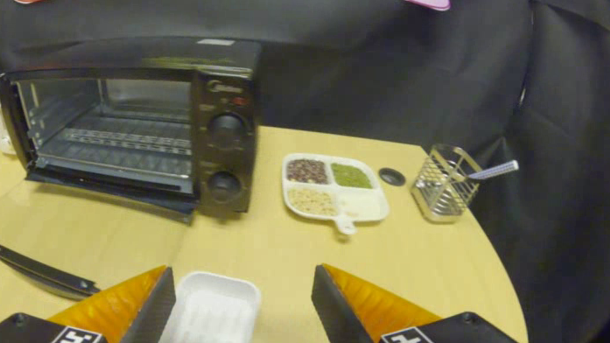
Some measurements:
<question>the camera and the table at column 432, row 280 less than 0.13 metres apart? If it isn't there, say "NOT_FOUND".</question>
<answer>no</answer>
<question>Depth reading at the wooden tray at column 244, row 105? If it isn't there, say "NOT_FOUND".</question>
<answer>NOT_FOUND</answer>
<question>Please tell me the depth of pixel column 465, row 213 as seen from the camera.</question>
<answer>about 0.461 metres</answer>
